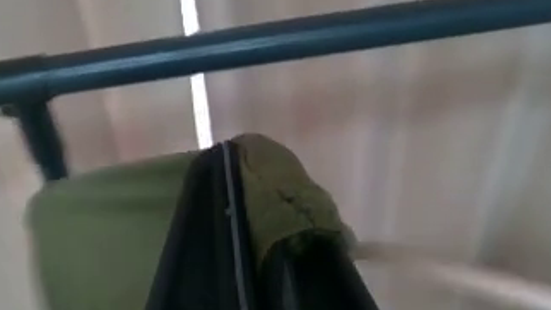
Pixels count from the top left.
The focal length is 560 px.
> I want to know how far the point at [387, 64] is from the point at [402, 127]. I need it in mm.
Roughly 112 millimetres.
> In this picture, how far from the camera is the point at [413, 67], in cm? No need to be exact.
Roughly 70 centimetres.
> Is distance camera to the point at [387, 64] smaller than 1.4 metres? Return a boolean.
true
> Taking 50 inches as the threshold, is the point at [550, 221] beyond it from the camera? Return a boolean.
false
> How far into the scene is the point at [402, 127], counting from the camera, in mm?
It's roughly 749 millimetres from the lens.
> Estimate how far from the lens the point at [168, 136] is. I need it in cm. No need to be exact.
The depth is 67 centimetres.
